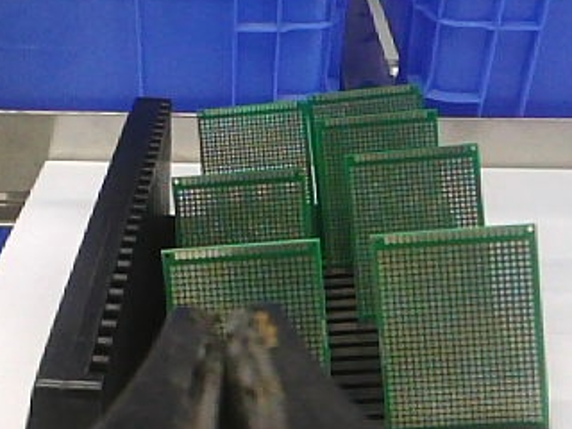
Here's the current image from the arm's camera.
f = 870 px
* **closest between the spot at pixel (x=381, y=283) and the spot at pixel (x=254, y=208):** The spot at pixel (x=381, y=283).
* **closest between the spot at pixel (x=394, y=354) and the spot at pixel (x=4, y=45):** The spot at pixel (x=394, y=354).
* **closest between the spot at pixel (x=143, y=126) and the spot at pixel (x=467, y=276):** The spot at pixel (x=467, y=276).
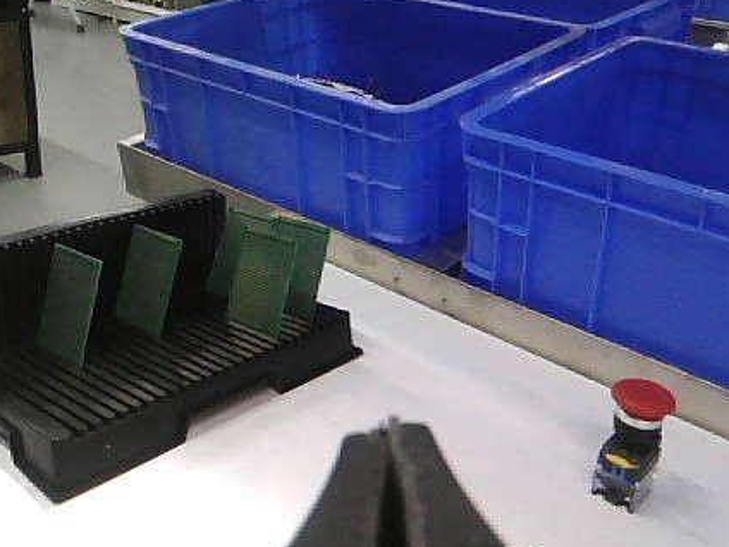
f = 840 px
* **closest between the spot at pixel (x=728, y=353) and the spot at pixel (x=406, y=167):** The spot at pixel (x=728, y=353).
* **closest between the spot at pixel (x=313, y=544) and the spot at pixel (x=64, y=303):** The spot at pixel (x=313, y=544).
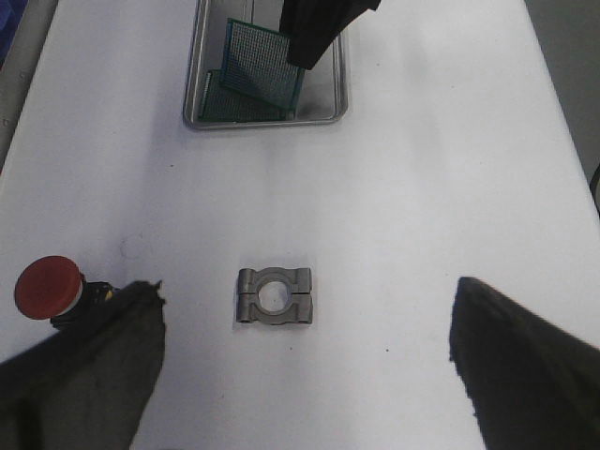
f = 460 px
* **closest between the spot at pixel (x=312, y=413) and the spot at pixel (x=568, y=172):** The spot at pixel (x=312, y=413).
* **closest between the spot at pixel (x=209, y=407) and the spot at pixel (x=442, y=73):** The spot at pixel (x=209, y=407).
